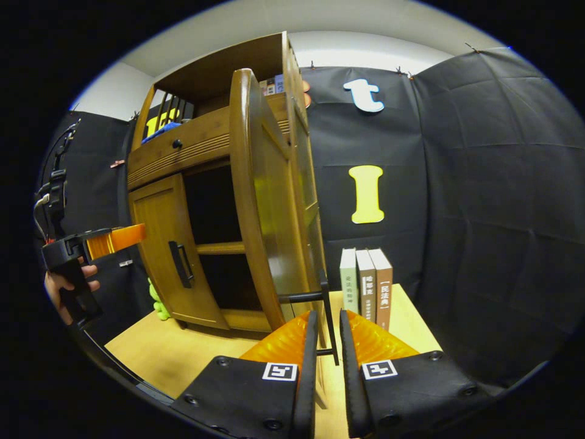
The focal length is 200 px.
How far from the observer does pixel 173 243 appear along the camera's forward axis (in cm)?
43.3

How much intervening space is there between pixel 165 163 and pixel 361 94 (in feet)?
3.28

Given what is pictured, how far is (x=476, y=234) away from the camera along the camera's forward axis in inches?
22.35

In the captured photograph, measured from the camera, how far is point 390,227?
0.92 meters

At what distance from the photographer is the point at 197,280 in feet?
1.58

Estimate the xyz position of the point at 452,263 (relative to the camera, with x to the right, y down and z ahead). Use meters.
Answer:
(0.793, 0.250, 0.716)

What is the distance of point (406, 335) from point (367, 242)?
59.8cm

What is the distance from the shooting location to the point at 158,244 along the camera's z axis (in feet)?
1.57

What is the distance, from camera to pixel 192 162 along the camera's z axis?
0.41m

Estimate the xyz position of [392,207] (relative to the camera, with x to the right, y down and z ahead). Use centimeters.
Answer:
(51.1, -7.3, 90.6)

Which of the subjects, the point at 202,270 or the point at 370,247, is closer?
the point at 202,270

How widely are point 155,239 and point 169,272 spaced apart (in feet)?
0.39

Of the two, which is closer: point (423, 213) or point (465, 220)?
point (465, 220)

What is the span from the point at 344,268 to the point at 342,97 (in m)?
0.97

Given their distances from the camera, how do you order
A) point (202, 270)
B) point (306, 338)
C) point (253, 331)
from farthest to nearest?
1. point (253, 331)
2. point (202, 270)
3. point (306, 338)

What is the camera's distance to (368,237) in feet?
3.10

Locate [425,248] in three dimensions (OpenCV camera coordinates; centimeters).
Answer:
(75.2, 18.7, 91.4)

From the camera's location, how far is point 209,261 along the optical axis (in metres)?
0.48

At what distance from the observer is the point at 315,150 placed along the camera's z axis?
35.20 inches

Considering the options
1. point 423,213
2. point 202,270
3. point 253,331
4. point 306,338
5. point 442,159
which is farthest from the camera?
point 423,213

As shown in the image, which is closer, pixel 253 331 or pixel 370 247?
pixel 253 331

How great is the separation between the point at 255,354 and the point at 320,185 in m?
0.90

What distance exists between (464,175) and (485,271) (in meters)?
0.51
